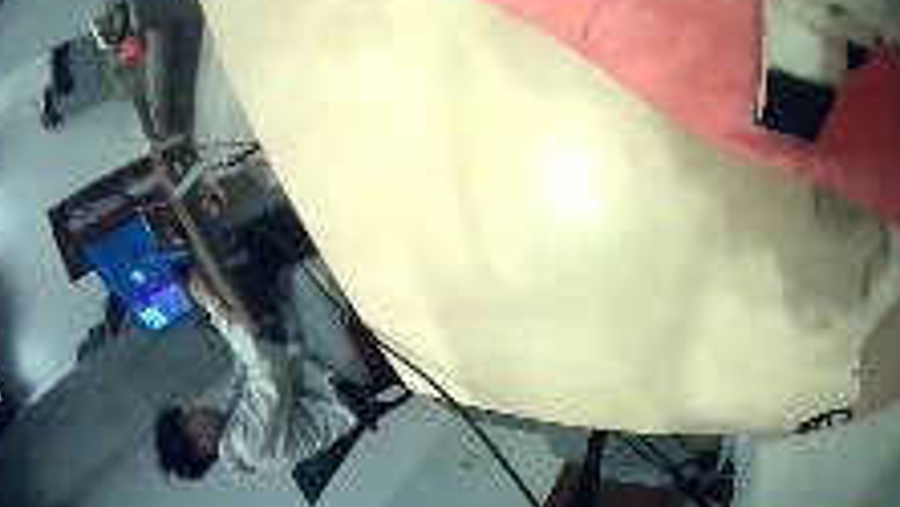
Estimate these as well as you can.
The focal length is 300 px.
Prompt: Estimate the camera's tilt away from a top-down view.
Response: 48°

